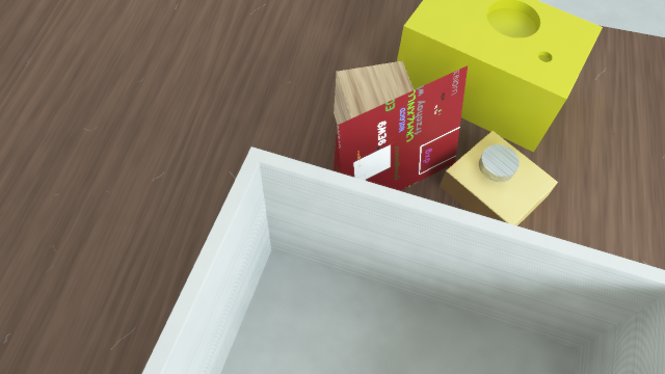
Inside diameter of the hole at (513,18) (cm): 4.0 centimeters
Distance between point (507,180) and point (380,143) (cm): 10.1 centimeters
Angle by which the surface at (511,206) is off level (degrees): 0°
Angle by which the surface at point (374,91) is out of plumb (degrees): 90°
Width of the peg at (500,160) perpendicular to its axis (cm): 2.7 centimeters
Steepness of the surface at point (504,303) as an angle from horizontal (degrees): 90°
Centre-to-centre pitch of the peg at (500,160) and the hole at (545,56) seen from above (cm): 7.3 centimeters
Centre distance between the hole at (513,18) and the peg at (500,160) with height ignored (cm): 10.5 centimeters
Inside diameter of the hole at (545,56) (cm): 1.0 centimeters
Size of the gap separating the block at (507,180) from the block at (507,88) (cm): 1.6 centimeters
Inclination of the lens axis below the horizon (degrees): 60°
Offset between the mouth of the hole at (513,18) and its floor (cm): 0.9 centimeters
